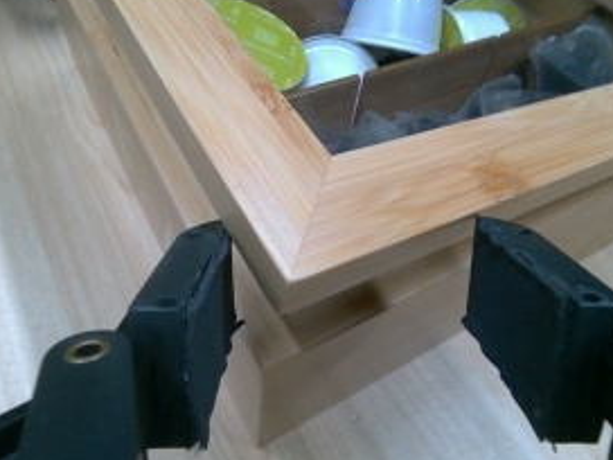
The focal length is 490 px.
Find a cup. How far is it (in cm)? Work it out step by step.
Pixel: (400, 3)
Opposite edges: (354, 0), (440, 18)
Apparent size = √((440 − 354)² + (18 − 0)²) = 88 px
Actual size ≈ 3.9 cm
Depth = focal length × actual size ÷ apparent size = 490 × 3.9 ÷ 88 = 21.7 cm
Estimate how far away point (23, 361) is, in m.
0.174
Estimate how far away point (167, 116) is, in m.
0.112
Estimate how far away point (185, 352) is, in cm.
6.7
